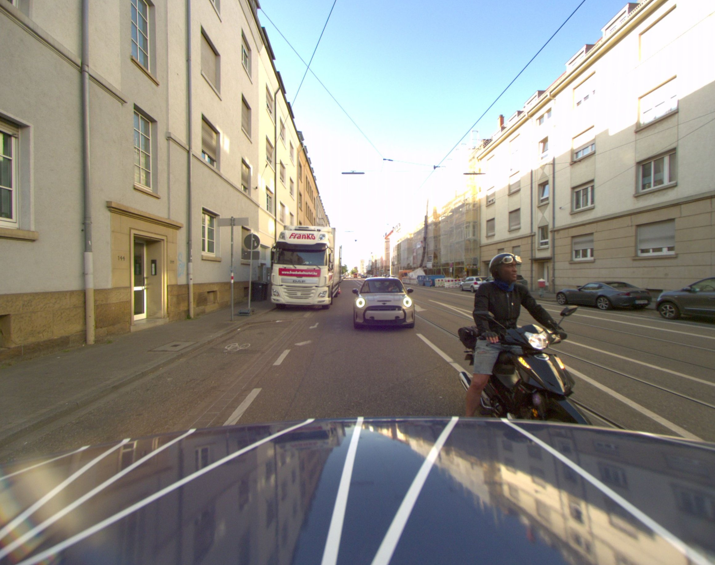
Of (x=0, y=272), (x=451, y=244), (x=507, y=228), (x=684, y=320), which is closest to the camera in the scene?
(x=0, y=272)

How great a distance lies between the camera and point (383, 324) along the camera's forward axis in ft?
23.6

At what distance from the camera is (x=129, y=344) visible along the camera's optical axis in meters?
6.31

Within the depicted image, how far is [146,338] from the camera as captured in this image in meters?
6.89

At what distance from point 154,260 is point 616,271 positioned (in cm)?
2125

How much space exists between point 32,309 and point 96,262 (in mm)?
1503

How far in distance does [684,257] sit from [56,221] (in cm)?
2099

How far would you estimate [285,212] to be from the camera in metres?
23.6

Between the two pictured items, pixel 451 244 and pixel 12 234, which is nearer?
pixel 12 234

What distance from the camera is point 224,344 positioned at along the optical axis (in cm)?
686

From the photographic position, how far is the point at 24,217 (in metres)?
4.59

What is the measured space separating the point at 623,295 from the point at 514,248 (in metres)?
14.3

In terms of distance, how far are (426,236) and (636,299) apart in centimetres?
3441

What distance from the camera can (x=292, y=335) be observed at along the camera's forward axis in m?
7.88

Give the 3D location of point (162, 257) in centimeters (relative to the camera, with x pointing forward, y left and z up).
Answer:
(793, 548, 72)

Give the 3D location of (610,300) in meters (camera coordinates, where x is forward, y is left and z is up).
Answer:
(11.58, -10.60, -0.76)

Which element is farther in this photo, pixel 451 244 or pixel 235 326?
pixel 451 244

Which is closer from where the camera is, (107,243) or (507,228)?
(107,243)

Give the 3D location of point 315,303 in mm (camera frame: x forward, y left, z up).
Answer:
(11539, 1730, -848)

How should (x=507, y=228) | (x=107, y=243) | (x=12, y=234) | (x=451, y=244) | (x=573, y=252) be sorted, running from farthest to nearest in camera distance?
(x=451, y=244) → (x=507, y=228) → (x=573, y=252) → (x=107, y=243) → (x=12, y=234)

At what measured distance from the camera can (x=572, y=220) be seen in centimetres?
1820

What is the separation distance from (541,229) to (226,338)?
2328cm

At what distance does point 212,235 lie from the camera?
11257 millimetres
